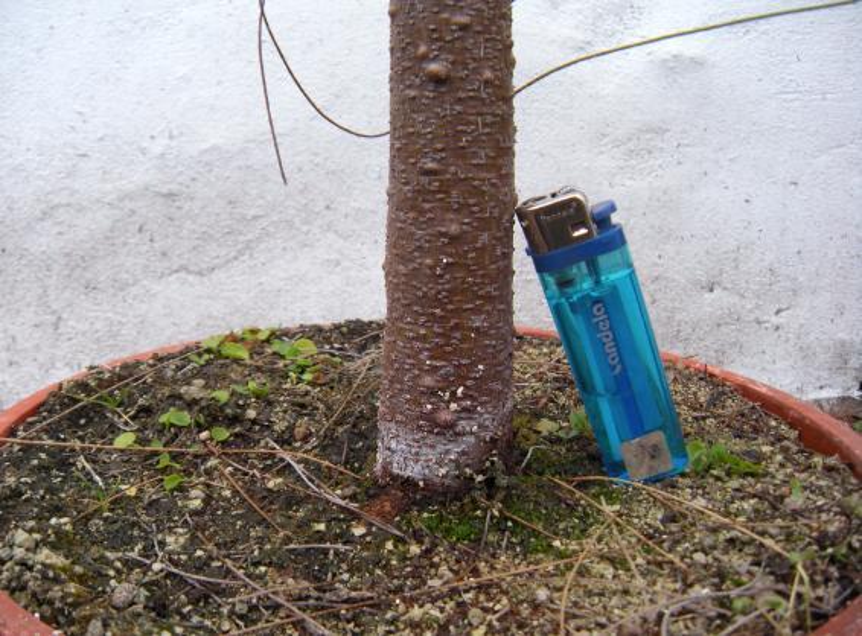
How wide is the blue disposable lighter at (605,333) from the gripper's point of view? Round it.
The real-world width of the blue disposable lighter at (605,333) is close to 1 in.
What's the end-to-end length of the blue disposable lighter at (605,333)? Round it.
Judging from the image, the blue disposable lighter at (605,333) is about 3 in long.
How far back from the lens is the blue disposable lighter at (605,333)? Round it.
The depth of the blue disposable lighter at (605,333) is 12 in.
